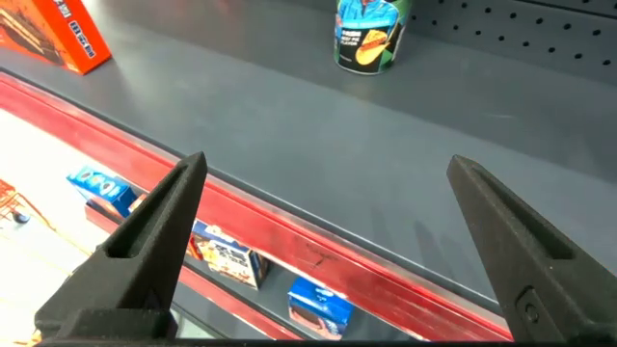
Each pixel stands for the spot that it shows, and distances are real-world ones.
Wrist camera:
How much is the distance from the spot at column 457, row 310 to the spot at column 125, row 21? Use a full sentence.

The segment joining the spot at column 457, row 310 and the spot at column 125, row 21 has a length of 48.0 centimetres.

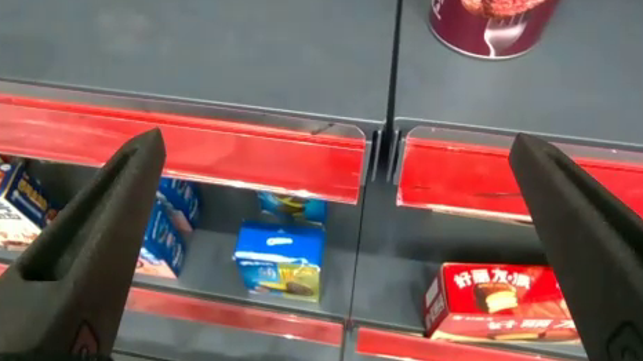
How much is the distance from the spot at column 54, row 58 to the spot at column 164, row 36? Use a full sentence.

The segment joining the spot at column 54, row 58 and the spot at column 164, row 36 has a length of 6.9 centimetres.

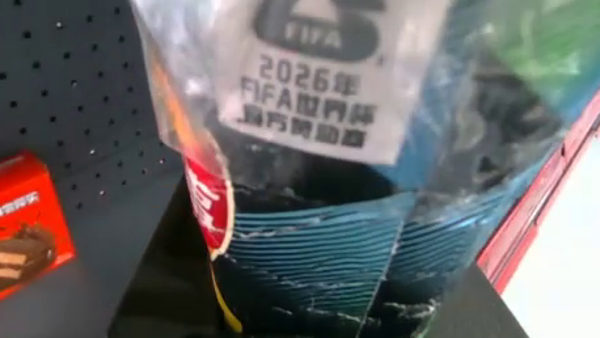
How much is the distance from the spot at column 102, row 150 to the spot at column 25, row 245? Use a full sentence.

The segment joining the spot at column 102, row 150 and the spot at column 25, row 245 has a length of 10.4 centimetres.

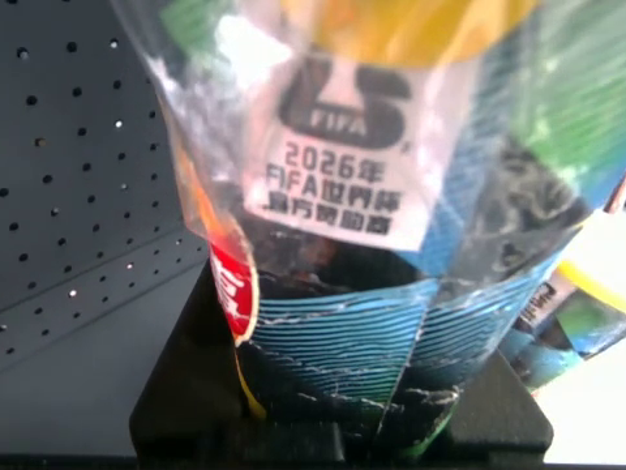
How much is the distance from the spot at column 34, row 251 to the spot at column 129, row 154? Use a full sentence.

The segment joining the spot at column 34, row 251 and the spot at column 129, row 154 has a length of 8.8 centimetres.

